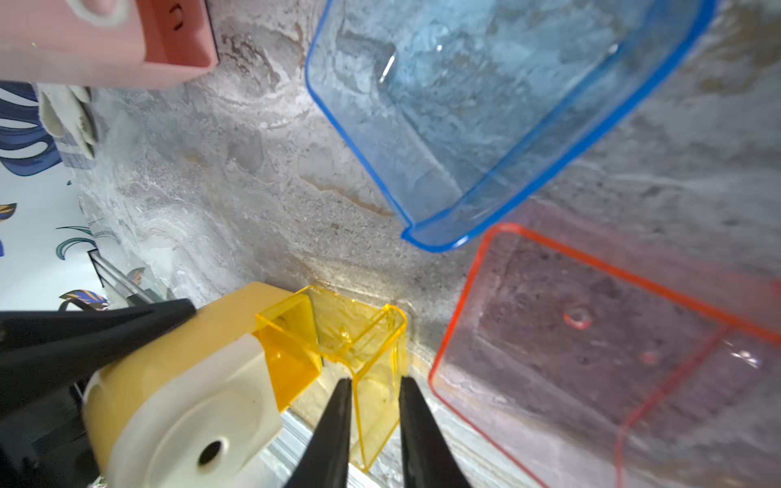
How far does the hand have to reach forward to get level with the translucent yellow tray at column 318, row 326? Report lengths in cm.
3.6 cm
What about the blue tray at column 465, row 94, within 21 cm of the jaw tips?
yes
In which direction and by how much should the end effector translate sideways to align with the translucent yellow tray at column 318, row 326? Report lengths in cm.
3.0 cm left
